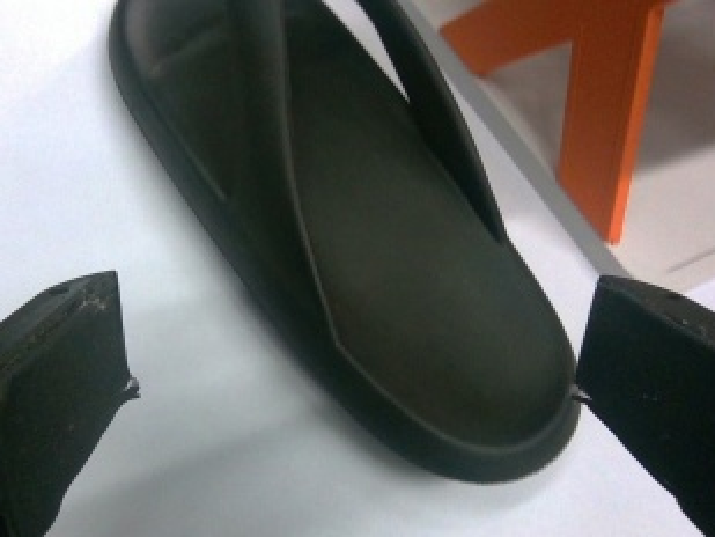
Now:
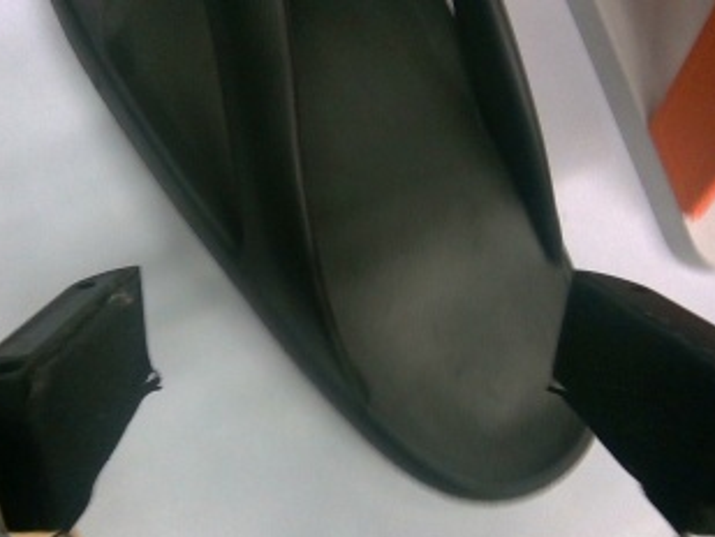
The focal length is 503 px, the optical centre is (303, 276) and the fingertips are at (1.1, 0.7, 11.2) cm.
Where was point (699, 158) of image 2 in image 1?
[598, 195]
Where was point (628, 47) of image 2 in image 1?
[530, 136]
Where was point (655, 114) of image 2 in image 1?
[559, 171]
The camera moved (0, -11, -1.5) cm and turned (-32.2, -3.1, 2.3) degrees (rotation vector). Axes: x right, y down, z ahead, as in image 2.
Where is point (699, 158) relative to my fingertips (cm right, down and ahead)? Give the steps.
Match in image 1: (598, 195)
Lens distortion: small
With the camera's turn undone = (598, 195) rotated by (32.2, 3.1, -2.3) degrees = (732, -200)
Disparity in y = -200 − 158 = -358 px
Pixels from centre = -200 − 276 = -476 px
Depth = (focal length × move down − pixels from centre × move ahead) ÷ disparity = (503 × (-11) − (-476) × (-1.5)) ÷ (-358) = (-5533 − 714) ÷ (-358) = -6247 ÷ (-358) = 17.4 cm
Right of the camera ≈ 13.9 cm
Down from the camera ≈ -4.2 cm
From the fingertips = (right, down, depth) − fingertips = (13.9, -4.2, 17.4) − (1.1, 0.7, 11.2) = (12.8, -4.9, 6.2) cm
Is that point where the fingertips would close? no
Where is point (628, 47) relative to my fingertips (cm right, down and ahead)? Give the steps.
Match in image 1: (530, 136)
Lens distortion: small
With the camera's turn undone = (530, 136) rotated by (32.2, 3.1, -2.3) degrees = (661, -310)
Disparity in y = -310 − 47 = -357 px
Pixels from centre = -310 − 276 = -586 px
Depth = (focal length × move down − pixels from centre × move ahead) ÷ disparity = (503 × (-11) − (-586) × (-1.5)) ÷ (-357) = (-5533 − 879) ÷ (-357) = -6412 ÷ (-357) = 18.0 cm
Right of the camera ≈ 11.8 cm
Down from the camera ≈ -8.3 cm
From the fingertips = (right, down, depth) − fingertips = (11.8, -8.3, 18.0) − (1.1, 0.7, 11.2) = (10.7, -9.0, 6.8) cm
Is that point where the fingertips would close? no
